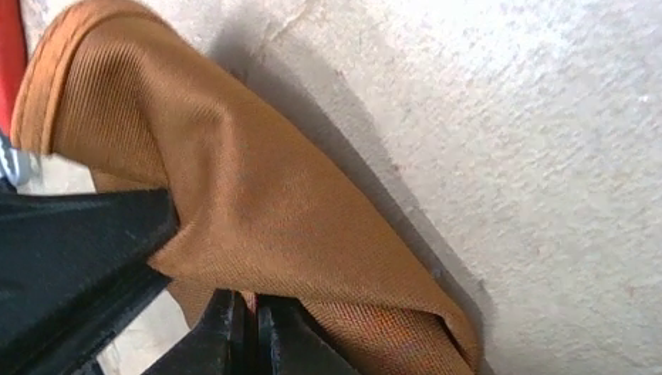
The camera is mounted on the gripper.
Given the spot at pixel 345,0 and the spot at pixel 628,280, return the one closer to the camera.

The spot at pixel 628,280 is the nearer one.

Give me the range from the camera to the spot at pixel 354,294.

Approximately 10.7 centimetres.

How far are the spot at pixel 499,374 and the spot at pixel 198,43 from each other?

roughly 10.5 centimetres

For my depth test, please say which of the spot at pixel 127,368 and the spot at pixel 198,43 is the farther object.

The spot at pixel 127,368 sits farther back.

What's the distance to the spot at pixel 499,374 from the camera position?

Its depth is about 11.2 centimetres.

